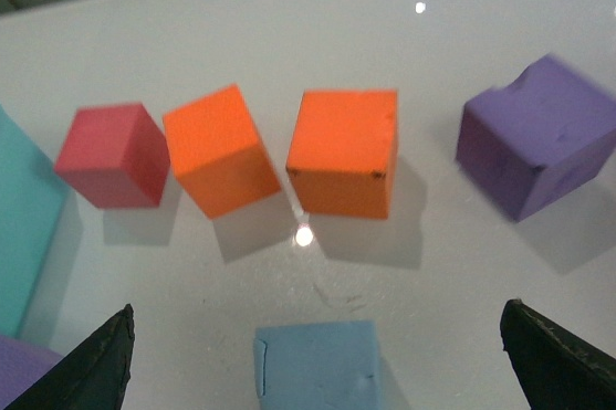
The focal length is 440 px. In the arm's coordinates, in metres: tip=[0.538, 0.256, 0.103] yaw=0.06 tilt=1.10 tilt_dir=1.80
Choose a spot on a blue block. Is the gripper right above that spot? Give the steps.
Blue block: pixel (317, 370)
Where the gripper would land: (356, 397)
Gap right in the picture ≈ -0.017 m
Gap up in the picture ≈ 0.012 m
Picture right, in the arm's axes = (cos(yaw), sin(yaw)) = (cos(0.06), sin(0.06)) = (0.998, 0.060)
Picture up, in the arm's axes = (-sin(yaw), cos(yaw)) = (-0.060, 0.998)
Move = gap right · picture right + gap up · picture up = -0.017 · (0.998, 0.060) + 0.012 · (-0.060, 0.998) = (-0.018, 0.011) m
New position = tip + move = (0.538, 0.256) + (-0.018, 0.011) = (0.520, 0.267) m
Distance to move = √((-0.018)² + 0.011²) = 0.021 m
Lined up (within 0.02 m)? 0.021 ≥ 0.02, so no
